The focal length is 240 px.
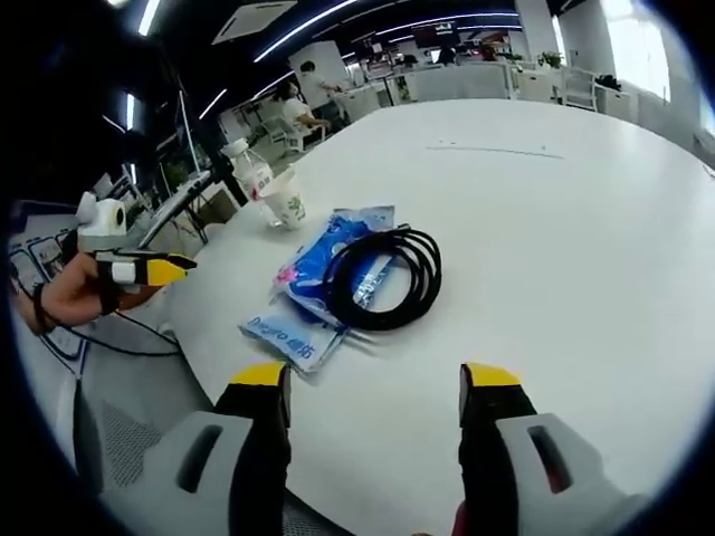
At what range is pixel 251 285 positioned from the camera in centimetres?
32.1

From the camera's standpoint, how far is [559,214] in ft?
0.717

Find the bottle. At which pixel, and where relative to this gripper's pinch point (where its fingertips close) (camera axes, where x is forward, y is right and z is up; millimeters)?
[250, 170], offset (210, -205, 207)

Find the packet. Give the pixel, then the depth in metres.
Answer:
(324, 285), 0.222 metres

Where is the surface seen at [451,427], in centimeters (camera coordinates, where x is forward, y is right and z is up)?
(12.9, 6.0, -11.7)

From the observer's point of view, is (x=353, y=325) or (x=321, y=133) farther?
(x=321, y=133)

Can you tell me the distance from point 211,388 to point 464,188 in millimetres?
434

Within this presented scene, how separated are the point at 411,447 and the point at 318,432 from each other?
0.076 m

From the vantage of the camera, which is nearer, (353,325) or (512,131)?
(353,325)

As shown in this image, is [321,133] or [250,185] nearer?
[250,185]

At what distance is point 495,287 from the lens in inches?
7.66

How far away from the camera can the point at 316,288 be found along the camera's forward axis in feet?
0.729

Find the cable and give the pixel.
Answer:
[382,277]

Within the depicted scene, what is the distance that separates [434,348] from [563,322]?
0.390 feet

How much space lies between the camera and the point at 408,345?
7.39 inches

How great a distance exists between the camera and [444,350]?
0.174 meters

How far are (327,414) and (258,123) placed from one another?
19.226ft

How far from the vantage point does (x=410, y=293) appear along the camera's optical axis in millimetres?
216

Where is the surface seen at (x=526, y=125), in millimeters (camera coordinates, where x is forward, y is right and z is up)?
(426, 407, 348)

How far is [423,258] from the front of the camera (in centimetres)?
22.4
